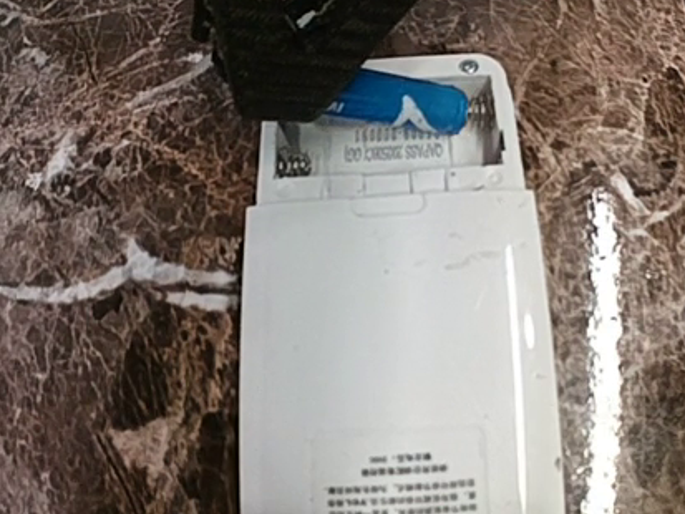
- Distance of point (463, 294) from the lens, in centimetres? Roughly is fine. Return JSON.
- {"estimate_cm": 9}
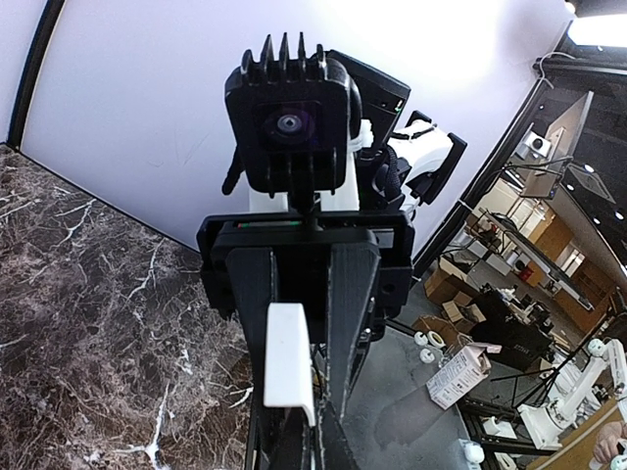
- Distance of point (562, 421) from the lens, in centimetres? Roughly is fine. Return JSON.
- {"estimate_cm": 62}
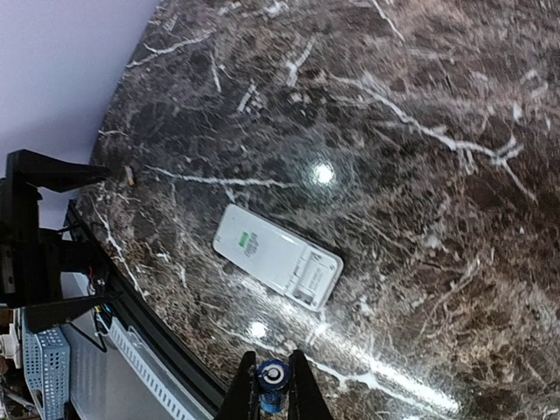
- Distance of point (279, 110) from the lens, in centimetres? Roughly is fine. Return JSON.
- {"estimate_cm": 32}
